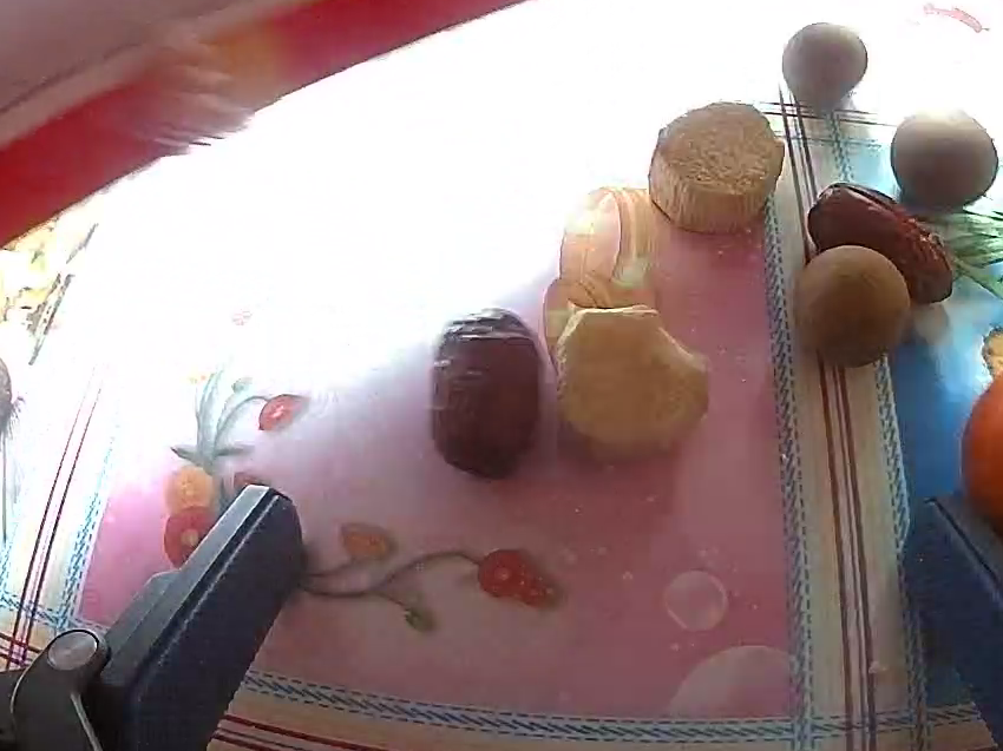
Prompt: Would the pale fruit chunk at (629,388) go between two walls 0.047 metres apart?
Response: Yes.

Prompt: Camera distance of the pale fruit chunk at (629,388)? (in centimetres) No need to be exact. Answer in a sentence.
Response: Relative to the camera, the pale fruit chunk at (629,388) sits at a depth of 11 centimetres.

